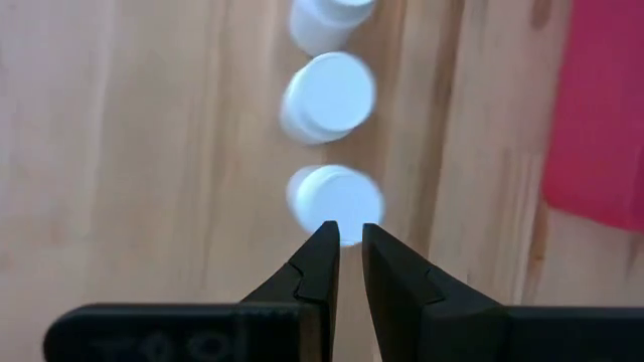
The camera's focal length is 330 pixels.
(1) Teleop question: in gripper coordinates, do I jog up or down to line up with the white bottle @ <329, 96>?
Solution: Up.
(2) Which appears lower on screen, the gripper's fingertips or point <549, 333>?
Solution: Point <549, 333>.
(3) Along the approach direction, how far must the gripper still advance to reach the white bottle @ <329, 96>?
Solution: About 0.054 metres.
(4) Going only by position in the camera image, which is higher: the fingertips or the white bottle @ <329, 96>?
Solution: The white bottle @ <329, 96>.
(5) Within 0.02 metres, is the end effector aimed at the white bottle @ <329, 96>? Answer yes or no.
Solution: No.
